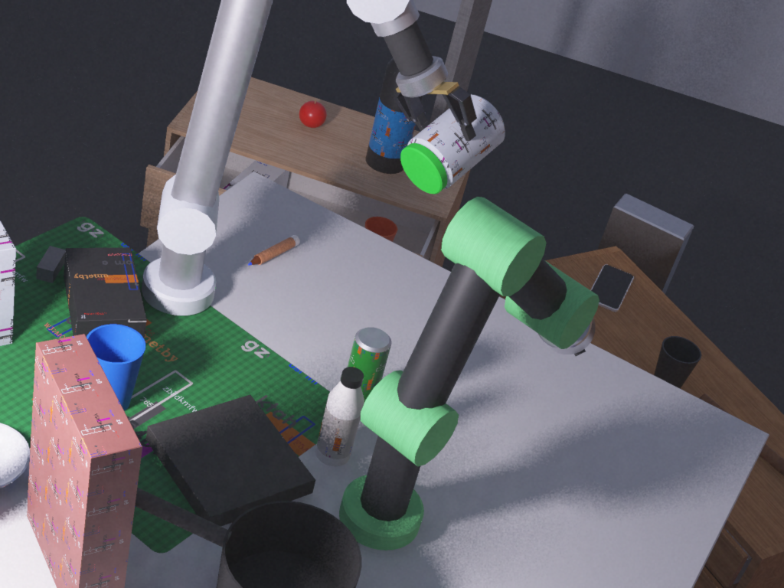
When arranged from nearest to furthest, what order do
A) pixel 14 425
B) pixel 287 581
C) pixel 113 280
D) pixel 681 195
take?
1. pixel 287 581
2. pixel 14 425
3. pixel 113 280
4. pixel 681 195

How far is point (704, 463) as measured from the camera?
2036mm

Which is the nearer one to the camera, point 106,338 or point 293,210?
point 106,338

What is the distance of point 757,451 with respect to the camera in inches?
82.04

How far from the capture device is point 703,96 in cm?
490.6

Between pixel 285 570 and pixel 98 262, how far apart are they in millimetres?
595

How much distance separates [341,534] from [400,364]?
44.8 cm

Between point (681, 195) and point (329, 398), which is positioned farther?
point (681, 195)

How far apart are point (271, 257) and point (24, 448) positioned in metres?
0.588

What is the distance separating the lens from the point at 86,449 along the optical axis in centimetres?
140.7

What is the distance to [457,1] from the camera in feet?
16.212

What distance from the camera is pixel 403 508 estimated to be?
176.3cm

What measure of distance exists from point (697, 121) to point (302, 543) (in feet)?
11.221

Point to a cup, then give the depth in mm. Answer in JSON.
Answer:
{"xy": [122, 352], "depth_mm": 1866}

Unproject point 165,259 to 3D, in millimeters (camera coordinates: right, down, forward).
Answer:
(-342, -53, 2020)

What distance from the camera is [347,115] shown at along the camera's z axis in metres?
3.022

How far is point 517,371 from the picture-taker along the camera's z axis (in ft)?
6.934

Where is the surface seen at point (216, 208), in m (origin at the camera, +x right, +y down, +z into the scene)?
(-0.261, -0.127, 1.985)
